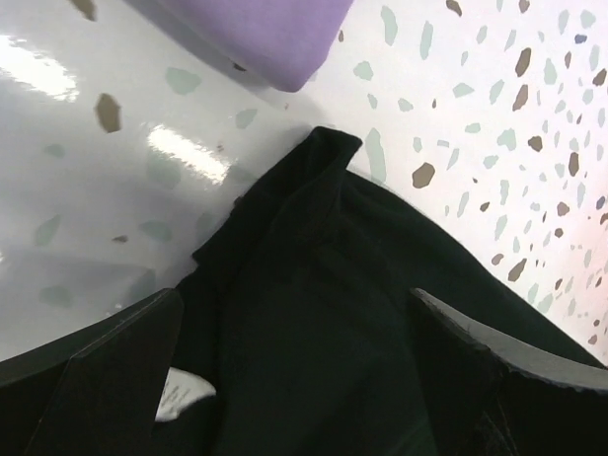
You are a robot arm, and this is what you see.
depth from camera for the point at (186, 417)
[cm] I'd say 18.0 cm.
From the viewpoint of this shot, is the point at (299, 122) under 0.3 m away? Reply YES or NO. YES
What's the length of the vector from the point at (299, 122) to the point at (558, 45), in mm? Best guess: 216 mm.
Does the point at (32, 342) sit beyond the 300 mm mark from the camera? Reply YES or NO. NO
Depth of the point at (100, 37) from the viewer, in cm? It's 13.8 cm away.
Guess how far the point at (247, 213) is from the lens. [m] The point at (247, 213) sits about 0.178 m away.
